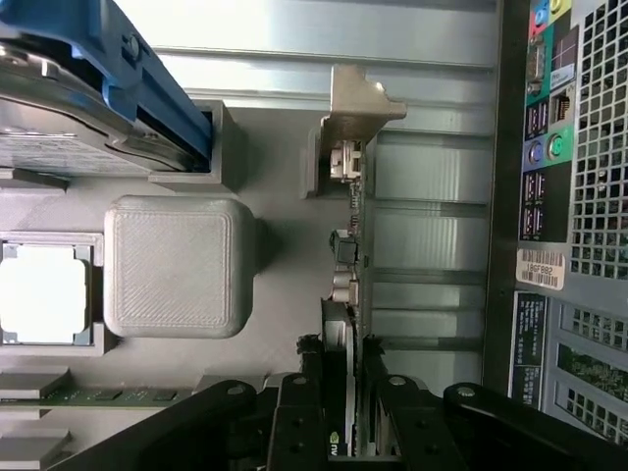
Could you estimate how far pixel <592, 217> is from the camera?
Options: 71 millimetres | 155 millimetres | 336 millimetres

155 millimetres

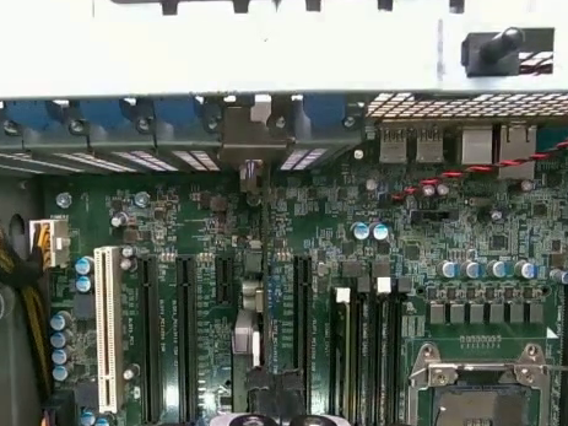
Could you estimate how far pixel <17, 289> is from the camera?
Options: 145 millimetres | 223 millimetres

223 millimetres

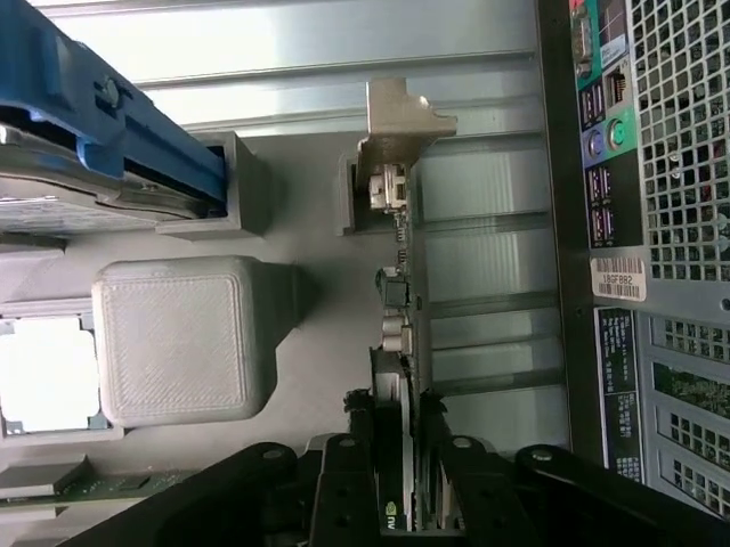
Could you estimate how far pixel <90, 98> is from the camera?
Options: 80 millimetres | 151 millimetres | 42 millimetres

80 millimetres

